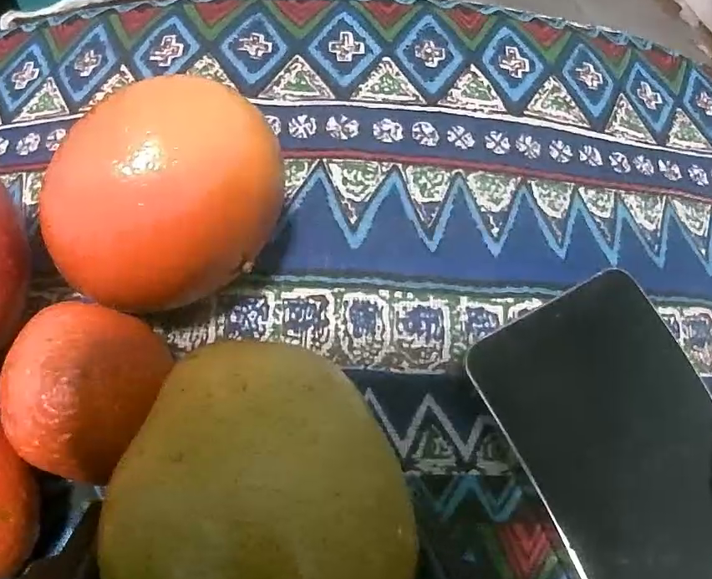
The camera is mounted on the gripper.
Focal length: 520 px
Operator: how much deeper in the frame is the surface at column 596, row 555 than the surface at column 379, row 469
Answer in a sentence.
Robot: With the surface at column 379, row 469 set to zero depth, the surface at column 596, row 555 sits at 30mm.
Operator: Which object, the surface at column 164, row 352 or the surface at column 206, row 504, has more distance to the camera? Answer in a sentence.
Robot: Between the surface at column 164, row 352 and the surface at column 206, row 504, the greater distance from the camera belongs to the surface at column 164, row 352.
Operator: At what distance from the camera does the surface at column 389, row 12 appear? Answer in a sentence.
Robot: The z-distance from the camera to the surface at column 389, row 12 is 204mm.
Operator: Guess how far the surface at column 403, row 217 is from the lens. Answer in a sentence.
Robot: The camera sees the surface at column 403, row 217 at a depth of 173mm.
